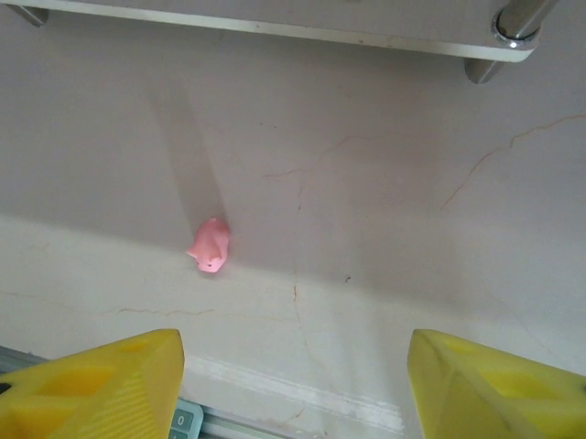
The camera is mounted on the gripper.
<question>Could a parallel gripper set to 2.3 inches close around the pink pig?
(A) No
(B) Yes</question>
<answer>B</answer>
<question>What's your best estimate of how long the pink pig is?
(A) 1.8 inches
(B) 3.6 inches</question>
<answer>A</answer>
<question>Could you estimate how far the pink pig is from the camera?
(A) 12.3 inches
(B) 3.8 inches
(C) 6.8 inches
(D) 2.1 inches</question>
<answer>A</answer>
